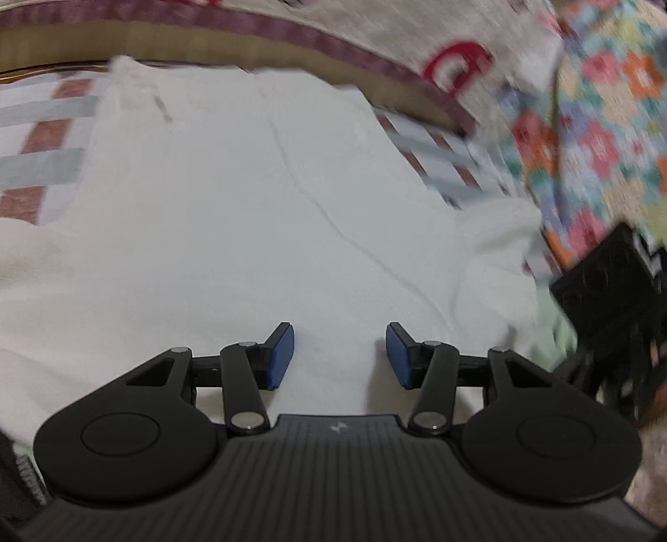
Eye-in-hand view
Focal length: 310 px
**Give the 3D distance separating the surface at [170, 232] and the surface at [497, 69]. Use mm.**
871

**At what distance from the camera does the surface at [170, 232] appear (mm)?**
255

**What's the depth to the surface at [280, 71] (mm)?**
533

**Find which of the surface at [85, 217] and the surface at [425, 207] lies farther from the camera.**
surface at [425, 207]

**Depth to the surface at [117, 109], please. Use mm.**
323

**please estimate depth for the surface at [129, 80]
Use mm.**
363

